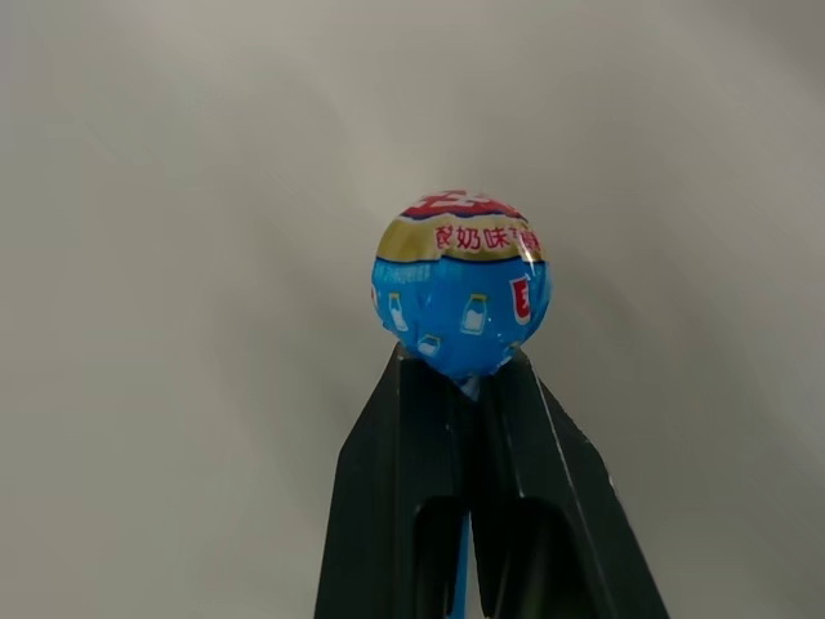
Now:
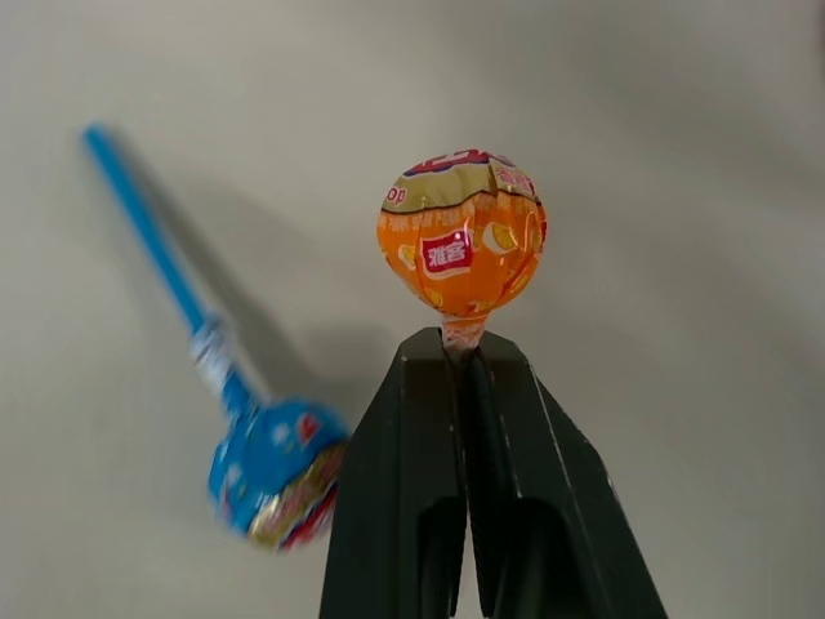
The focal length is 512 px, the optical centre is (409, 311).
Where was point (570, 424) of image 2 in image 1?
on the gripper
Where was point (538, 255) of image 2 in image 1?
moved
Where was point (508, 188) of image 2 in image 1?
moved
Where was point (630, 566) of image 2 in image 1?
on the gripper
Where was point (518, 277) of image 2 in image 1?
moved
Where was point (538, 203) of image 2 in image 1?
moved
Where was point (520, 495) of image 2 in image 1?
on the gripper
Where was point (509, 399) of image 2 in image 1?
on the gripper
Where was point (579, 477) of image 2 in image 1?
on the gripper
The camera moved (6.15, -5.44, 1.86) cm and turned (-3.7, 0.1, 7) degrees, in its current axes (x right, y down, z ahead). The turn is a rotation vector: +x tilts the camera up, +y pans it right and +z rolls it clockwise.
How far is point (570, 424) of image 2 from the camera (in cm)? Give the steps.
In image 1: it moves with the camera, so can't triangulate
Estimated depth ≈ 7.0 cm
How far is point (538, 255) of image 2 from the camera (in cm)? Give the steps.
In image 1: it moved, so can't triangulate
Estimated depth ≈ 8.1 cm
